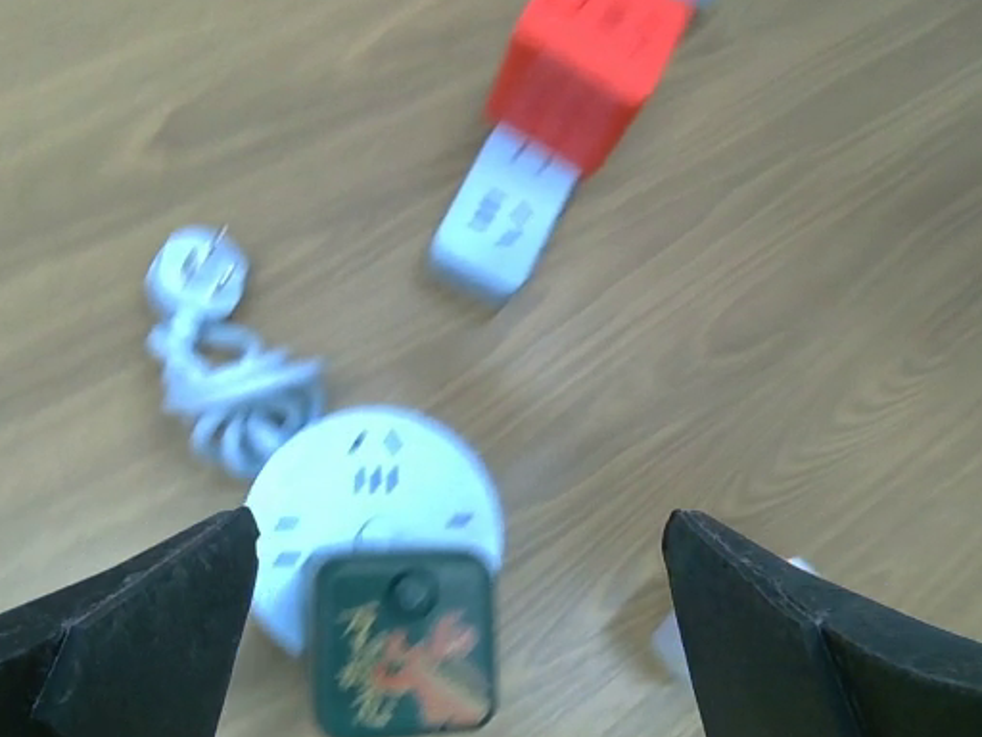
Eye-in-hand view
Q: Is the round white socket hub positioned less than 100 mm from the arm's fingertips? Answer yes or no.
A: No
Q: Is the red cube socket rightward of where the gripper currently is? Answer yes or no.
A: Yes
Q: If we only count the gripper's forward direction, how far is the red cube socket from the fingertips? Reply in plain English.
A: 227 mm.
